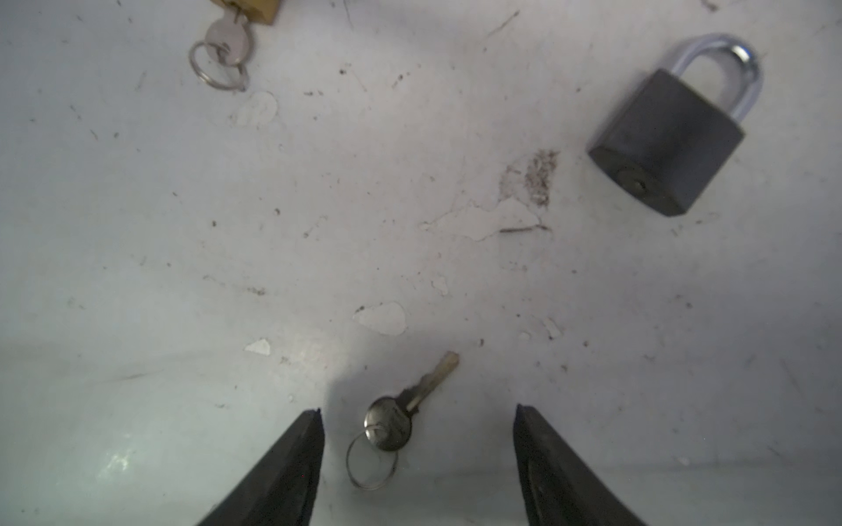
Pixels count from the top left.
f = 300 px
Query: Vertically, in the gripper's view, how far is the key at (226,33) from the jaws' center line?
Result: Up 106 mm
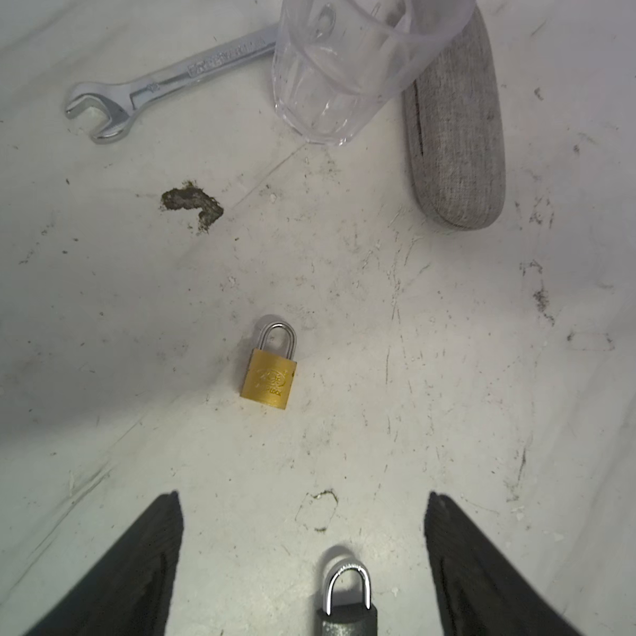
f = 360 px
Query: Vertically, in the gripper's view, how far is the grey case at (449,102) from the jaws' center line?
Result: Up 97 mm
